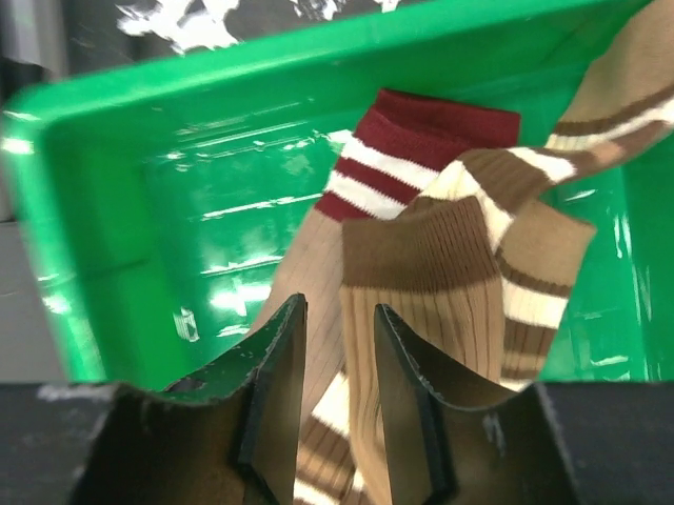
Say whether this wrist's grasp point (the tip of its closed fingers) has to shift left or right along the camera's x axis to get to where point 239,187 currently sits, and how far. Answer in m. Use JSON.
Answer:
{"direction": "left", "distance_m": 0.045}

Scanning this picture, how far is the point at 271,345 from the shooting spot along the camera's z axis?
3.93 inches

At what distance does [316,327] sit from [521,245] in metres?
0.095

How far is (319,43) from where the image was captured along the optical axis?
0.128 meters

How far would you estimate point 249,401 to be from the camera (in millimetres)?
66

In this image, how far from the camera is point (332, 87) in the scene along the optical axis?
156 millimetres

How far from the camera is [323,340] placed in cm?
18.9

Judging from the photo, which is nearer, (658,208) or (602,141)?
(602,141)

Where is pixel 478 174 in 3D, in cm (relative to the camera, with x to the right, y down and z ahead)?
(5.0, -3.0, 15.0)

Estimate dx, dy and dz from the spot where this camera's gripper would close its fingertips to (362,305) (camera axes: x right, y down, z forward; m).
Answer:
(0.010, 0.000, 0.018)

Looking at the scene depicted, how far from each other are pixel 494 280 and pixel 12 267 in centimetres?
21.9

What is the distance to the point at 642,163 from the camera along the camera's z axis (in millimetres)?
173

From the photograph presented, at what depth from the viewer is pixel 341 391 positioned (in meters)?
0.190

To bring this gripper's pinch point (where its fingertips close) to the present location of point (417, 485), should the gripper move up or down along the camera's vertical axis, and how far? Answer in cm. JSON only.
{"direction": "down", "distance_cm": 1.9}

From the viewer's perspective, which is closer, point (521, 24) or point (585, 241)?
point (521, 24)

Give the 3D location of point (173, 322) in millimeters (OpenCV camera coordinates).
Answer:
(-79, 31, 193)

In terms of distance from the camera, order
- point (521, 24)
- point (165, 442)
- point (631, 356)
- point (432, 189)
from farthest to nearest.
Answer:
1. point (631, 356)
2. point (432, 189)
3. point (521, 24)
4. point (165, 442)

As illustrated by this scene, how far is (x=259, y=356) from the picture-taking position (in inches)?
3.65

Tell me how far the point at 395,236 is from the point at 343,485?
0.375 ft

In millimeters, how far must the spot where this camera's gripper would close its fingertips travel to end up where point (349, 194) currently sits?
57

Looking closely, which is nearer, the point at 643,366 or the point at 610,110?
the point at 610,110

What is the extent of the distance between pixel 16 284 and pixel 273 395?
18.6 centimetres

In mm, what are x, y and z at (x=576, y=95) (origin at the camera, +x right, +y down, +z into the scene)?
(103, -71, 179)

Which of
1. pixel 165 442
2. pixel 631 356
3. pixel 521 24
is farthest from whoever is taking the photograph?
pixel 631 356

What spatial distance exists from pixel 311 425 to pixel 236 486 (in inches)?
5.19

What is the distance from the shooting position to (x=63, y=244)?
13.6cm

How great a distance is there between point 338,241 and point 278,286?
0.035 meters
